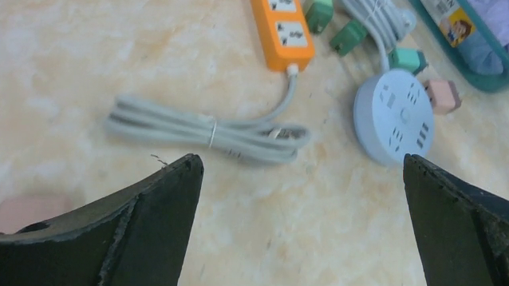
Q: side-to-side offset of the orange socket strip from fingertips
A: Roughly 3.1 centimeters to the left.
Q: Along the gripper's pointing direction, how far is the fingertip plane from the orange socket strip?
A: 27.7 centimeters or so.
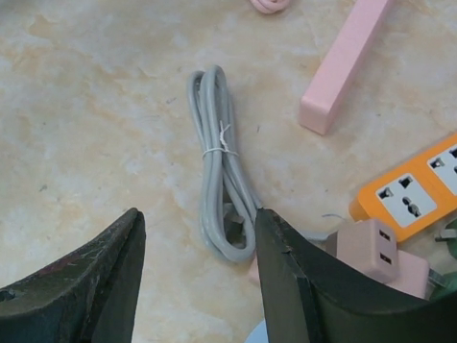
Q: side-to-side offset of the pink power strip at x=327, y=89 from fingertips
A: Roughly 10.0 centimeters to the right.
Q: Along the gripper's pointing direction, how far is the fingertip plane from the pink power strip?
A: 18.7 centimeters or so.
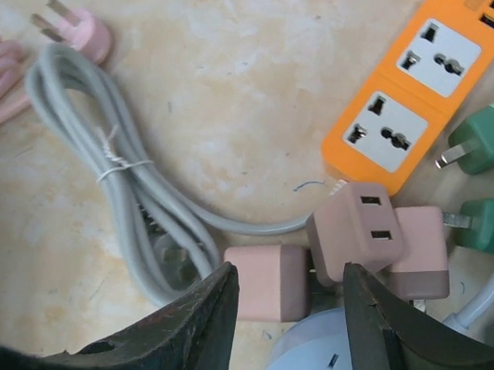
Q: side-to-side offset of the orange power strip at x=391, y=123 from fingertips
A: Roughly 5.0 centimeters to the right.
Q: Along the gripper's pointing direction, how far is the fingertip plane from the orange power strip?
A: 9.2 centimeters or so.
